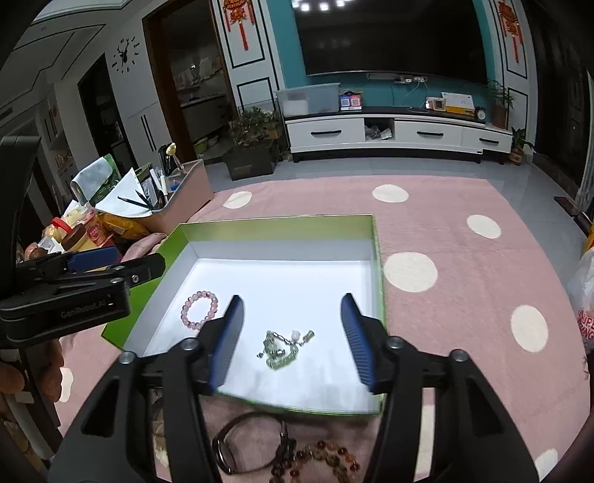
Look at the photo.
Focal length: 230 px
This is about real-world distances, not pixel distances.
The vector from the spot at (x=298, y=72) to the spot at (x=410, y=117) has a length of 3ft.
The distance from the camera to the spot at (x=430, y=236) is 1ft.
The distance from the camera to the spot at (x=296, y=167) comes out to 6ft.
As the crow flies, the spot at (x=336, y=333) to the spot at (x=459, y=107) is 7ft.
